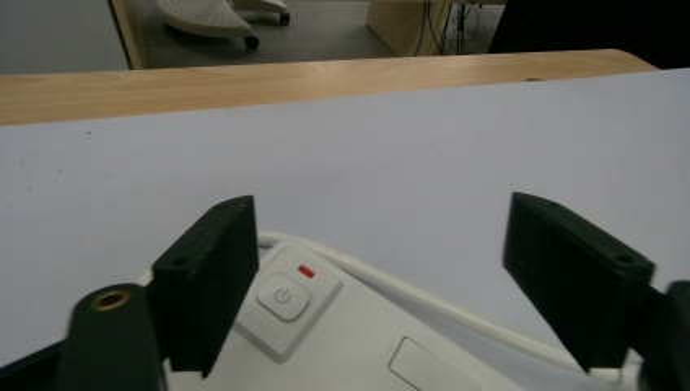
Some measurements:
Taking depth into account, what's the distance between pixel 157,227 and pixel 262,360? Roughly is fine.
=> distance from pixel 157,227 to pixel 262,360 is roughly 10 centimeters
For my depth test, please say which of pixel 48,145 and pixel 671,316 is the farther object.
=> Of pixel 48,145 and pixel 671,316, the one with the larger depth is pixel 48,145.
Tell me the distance from the viewpoint to pixel 157,227. Roughly is fine.
=> Pixel 157,227 has a depth from the camera of 17 centimeters.
Which is further off, pixel 262,360 or pixel 209,150?
=> Of pixel 262,360 and pixel 209,150, the one sitting further away is pixel 209,150.
